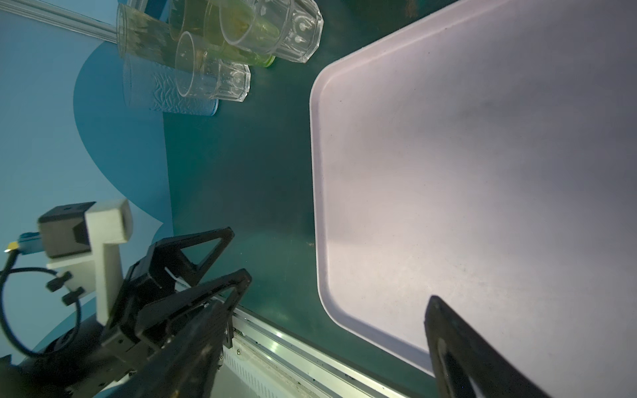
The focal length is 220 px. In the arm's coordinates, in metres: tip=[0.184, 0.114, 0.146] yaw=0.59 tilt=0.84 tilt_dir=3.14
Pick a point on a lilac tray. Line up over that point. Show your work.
Lilac tray: at (483, 172)
Where the gripper would land: (423, 239)
Gap right in the picture ~ 0.041 m
Gap up in the picture ~ 0.053 m
Picture right, in the arm's axes = (cos(yaw), sin(yaw)) = (cos(0.59), sin(0.59)) = (0.831, 0.556)
Picture up, in the arm's axes = (-sin(yaw), cos(yaw)) = (-0.556, 0.831)
Move = gap right * picture right + gap up * picture up = 0.041 * (0.831, 0.556) + 0.053 * (-0.556, 0.831) = (0.005, 0.067) m
Goal = tip + move = (0.184, 0.114) + (0.005, 0.067) = (0.189, 0.181) m
Length of the move = sqrt(0.005**2 + 0.067**2) = 0.067 m
Lined up before moving (within 0.02 m)? 0.067 >= 0.02, so no
